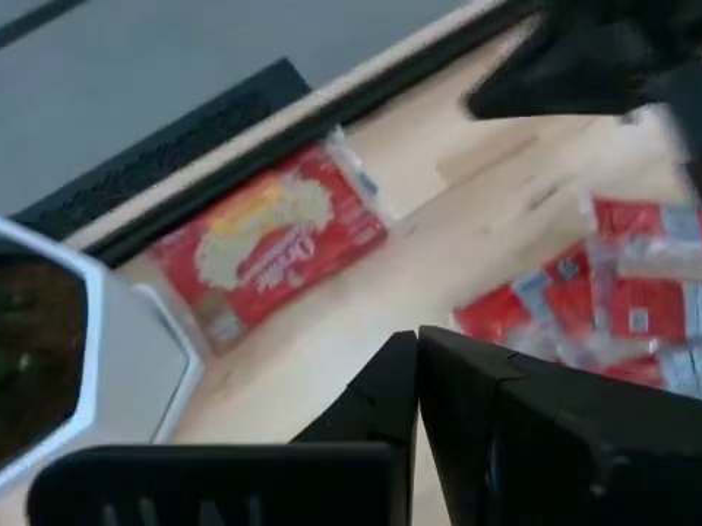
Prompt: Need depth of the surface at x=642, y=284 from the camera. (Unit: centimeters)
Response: 32.9

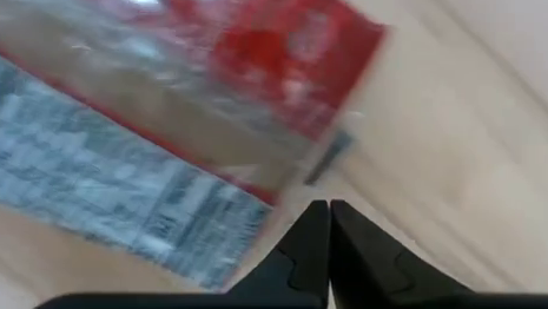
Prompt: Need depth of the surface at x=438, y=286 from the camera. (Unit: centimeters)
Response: 6.0

